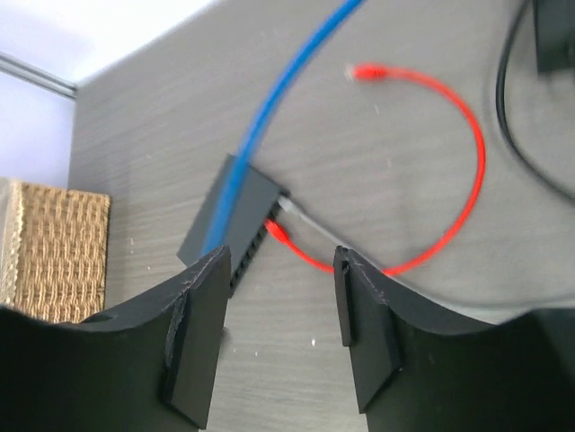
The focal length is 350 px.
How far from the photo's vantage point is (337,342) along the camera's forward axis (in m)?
0.366

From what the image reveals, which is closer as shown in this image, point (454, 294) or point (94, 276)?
point (454, 294)

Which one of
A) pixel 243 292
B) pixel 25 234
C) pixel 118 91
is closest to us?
pixel 243 292

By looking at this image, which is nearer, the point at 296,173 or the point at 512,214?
the point at 512,214

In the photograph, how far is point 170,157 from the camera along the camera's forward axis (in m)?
0.564

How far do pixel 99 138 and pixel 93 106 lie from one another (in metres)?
0.085

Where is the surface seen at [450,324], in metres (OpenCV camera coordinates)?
(0.032, 0.021, 0.069)

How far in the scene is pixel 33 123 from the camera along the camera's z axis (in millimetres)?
764

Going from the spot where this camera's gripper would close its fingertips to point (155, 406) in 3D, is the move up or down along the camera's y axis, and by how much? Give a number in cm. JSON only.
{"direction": "down", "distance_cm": 2.3}

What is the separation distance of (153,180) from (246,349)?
0.318m

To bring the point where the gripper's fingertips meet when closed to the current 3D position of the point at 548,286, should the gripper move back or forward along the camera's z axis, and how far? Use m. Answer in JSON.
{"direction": "forward", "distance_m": 0.128}

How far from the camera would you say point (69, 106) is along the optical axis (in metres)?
0.834

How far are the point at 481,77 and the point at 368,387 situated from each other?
332 millimetres

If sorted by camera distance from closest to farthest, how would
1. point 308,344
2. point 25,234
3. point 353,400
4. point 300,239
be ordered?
point 353,400 < point 308,344 < point 300,239 < point 25,234

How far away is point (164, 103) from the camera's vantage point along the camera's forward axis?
1.947ft

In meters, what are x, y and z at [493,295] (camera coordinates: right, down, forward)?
(0.174, 0.068, 0.297)

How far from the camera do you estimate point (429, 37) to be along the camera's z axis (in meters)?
0.362

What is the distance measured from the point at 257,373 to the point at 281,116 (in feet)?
1.039

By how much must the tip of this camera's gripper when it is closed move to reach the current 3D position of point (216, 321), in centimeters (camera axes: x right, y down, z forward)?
(-2.3, 2.0, -2.4)

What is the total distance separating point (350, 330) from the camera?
12.3 cm

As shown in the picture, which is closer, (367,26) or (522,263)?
(522,263)

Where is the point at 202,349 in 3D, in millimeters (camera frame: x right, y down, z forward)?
(-27, 41, 108)

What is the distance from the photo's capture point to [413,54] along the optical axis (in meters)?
0.368

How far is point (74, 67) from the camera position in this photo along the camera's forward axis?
2.480 feet

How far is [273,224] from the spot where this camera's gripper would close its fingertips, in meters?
0.263

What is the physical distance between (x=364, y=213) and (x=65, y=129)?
780 millimetres

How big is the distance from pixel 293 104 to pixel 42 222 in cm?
42.5
